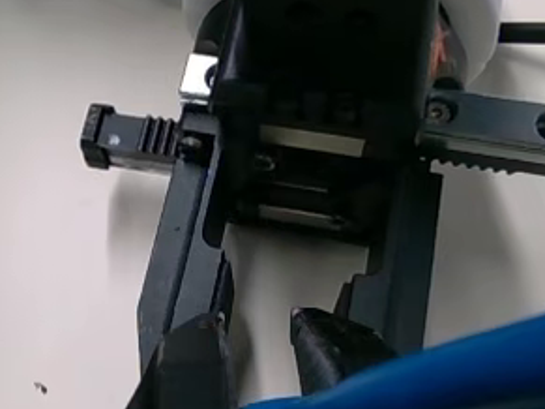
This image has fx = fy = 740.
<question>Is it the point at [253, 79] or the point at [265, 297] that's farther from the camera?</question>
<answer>point at [265, 297]</answer>
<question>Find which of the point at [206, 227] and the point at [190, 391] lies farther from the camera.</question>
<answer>point at [206, 227]</answer>
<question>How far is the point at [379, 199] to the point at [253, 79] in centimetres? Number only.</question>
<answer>3.7</answer>
